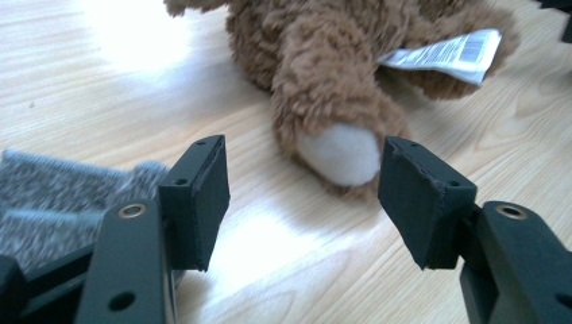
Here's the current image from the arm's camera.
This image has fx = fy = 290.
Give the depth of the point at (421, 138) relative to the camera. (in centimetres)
About 22.8 cm
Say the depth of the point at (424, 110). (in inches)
About 9.8 in
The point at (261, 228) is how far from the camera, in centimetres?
About 17.0 cm
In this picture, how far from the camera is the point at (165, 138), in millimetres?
About 204 mm
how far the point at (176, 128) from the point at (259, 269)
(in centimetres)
About 11.7 cm
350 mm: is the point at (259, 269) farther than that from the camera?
Nope
